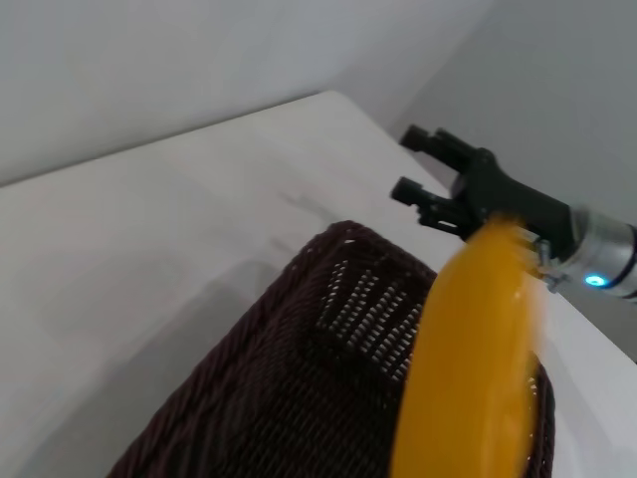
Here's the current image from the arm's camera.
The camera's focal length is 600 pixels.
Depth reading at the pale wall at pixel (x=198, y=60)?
The depth is 602 mm.

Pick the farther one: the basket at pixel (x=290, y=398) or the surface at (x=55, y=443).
Probably the basket at pixel (x=290, y=398).

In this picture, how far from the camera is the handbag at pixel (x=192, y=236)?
This image doesn't seem to have a handbag in it.

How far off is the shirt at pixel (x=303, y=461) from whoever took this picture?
I don't see any shirt in this image.

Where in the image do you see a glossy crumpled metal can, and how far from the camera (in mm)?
I don't see any glossy crumpled metal can in this image.

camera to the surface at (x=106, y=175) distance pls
Its depth is about 587 mm.

